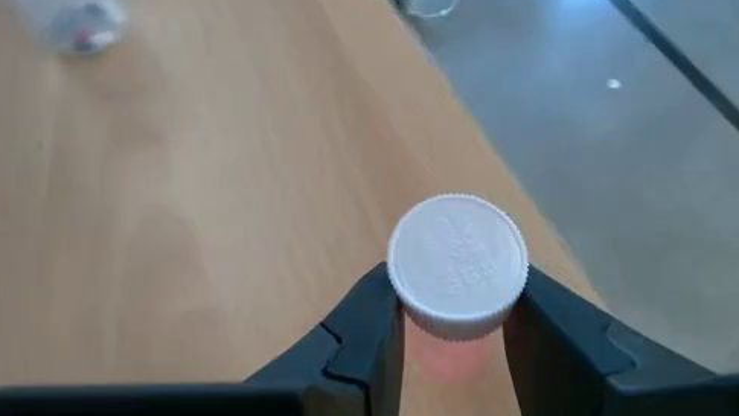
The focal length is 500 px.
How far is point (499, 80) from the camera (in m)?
1.59
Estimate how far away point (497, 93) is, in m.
1.55
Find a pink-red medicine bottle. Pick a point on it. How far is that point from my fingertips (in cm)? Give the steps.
Where the fingertips would meet: at (457, 281), depth ≈ 10.9 cm
Pink-red medicine bottle: at (454, 287), depth ≈ 8.7 cm
Forward = object depth - fingertip depth = 8.7 - 10.9 = -2.2 cm
Right of the fingertips ≈ -0.3 cm
Down from the fingertips ≈ -0.3 cm
Total distance = √(forward² + right² + down²) = √((-2.2)² + (-0.3)² + (-0.3)²) = 2.2 cm
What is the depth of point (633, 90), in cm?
160.0
